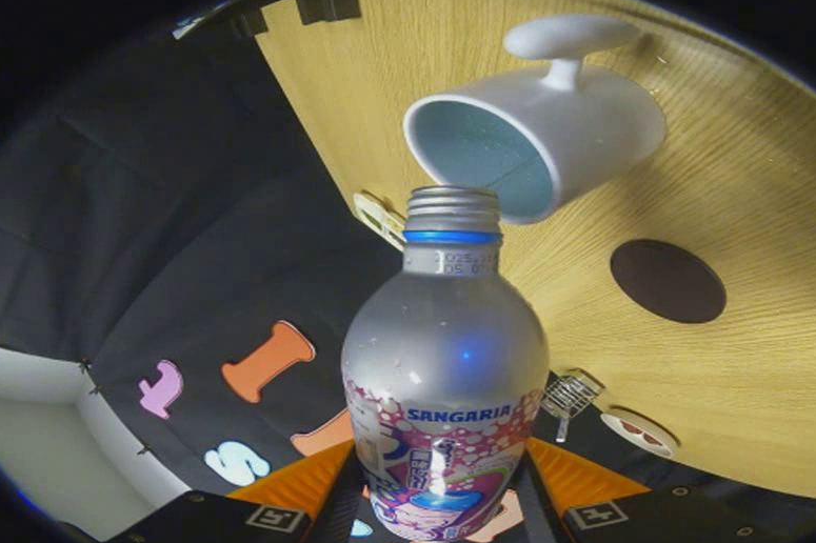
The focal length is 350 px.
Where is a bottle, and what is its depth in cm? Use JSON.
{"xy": [443, 343], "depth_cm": 8.1}
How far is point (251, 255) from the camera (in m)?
0.696
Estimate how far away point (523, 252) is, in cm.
27.7
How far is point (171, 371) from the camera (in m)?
0.680
